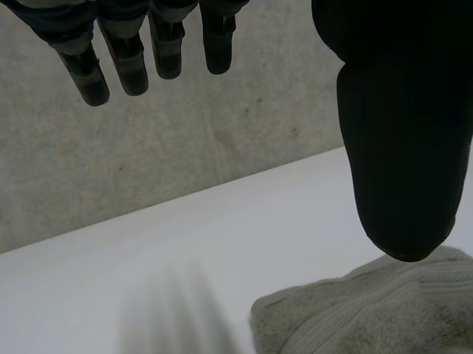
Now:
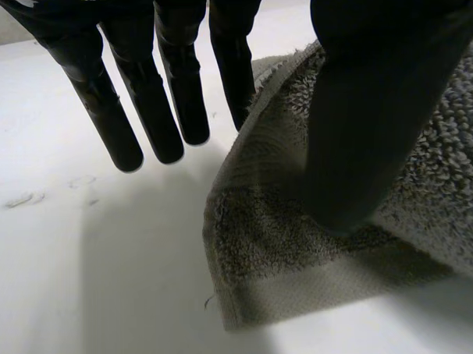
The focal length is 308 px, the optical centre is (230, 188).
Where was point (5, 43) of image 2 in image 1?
[22, 245]
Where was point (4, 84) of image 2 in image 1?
[7, 308]
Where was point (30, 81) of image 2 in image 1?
[35, 302]
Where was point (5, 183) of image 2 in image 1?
out of view
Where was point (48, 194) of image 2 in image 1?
out of view
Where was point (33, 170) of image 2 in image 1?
out of view
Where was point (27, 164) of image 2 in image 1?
out of view
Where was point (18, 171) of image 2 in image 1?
out of view
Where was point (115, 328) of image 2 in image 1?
out of view
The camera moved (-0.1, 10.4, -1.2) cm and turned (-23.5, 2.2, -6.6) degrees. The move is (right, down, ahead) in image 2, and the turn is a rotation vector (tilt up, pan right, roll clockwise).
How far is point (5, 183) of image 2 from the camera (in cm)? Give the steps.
In image 1: out of view, so can't triangulate
Depth ≈ 26.6 cm
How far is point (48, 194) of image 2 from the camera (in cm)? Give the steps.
In image 1: out of view, so can't triangulate
Depth ≈ 25.2 cm
